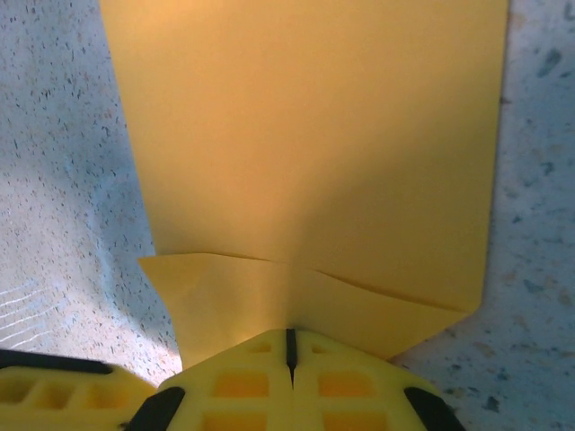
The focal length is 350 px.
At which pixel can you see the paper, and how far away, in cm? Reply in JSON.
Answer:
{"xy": [305, 135], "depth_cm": 7.6}

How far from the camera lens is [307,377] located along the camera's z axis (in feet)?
0.22

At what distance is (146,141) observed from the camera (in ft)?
0.37

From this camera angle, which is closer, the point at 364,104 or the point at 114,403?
the point at 364,104

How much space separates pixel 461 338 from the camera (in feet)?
0.22

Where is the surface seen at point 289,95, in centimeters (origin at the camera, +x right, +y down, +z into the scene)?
(0.0, -2.7, 7.6)

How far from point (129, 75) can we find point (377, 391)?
111mm

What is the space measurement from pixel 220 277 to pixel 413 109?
72 mm

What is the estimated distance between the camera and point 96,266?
16.6 cm

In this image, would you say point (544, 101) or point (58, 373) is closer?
point (544, 101)

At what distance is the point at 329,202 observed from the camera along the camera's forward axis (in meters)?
0.08

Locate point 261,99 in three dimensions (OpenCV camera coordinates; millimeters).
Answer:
(-6, -27, 80)

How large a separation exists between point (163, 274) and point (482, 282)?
10.4 centimetres

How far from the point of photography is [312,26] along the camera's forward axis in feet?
0.23

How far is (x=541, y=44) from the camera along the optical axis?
0.05 m

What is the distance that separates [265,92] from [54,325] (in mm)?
246

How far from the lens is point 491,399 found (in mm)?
65

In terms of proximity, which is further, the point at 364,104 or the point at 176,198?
the point at 176,198
